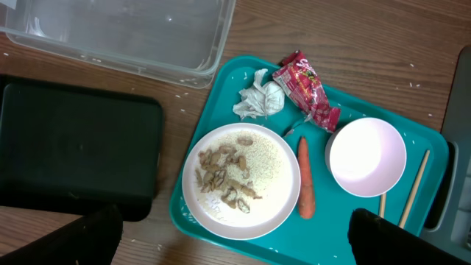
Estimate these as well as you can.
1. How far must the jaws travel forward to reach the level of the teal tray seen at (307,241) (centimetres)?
about 21.3cm
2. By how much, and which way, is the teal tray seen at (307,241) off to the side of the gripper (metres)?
0.123m to the right
